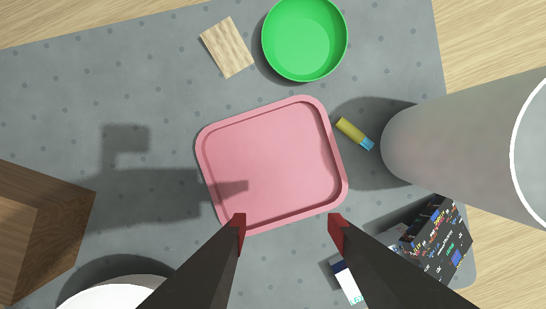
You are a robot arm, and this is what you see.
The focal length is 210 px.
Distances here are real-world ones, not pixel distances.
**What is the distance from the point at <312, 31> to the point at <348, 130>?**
About 12.7 centimeters.

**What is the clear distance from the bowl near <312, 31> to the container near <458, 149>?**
About 9.3 centimeters.

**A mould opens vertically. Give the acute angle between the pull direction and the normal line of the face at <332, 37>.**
About 43 degrees.

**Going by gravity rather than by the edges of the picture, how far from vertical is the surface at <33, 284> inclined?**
About 0 degrees.

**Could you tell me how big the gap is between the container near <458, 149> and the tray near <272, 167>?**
About 5.3 centimeters.

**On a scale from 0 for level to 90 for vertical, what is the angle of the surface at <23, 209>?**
About 0 degrees.

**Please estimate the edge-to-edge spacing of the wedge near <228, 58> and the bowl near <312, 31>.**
About 2.1 centimeters.

